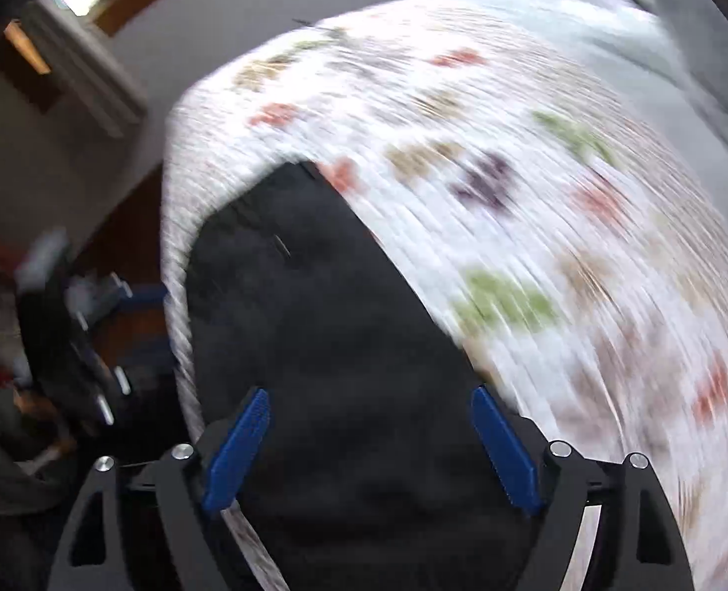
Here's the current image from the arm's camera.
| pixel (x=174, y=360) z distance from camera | 311 mm |
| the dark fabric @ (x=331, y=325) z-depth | 222 mm |
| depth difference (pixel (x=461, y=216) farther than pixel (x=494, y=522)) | 131 mm |
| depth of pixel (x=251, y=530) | 229 mm |
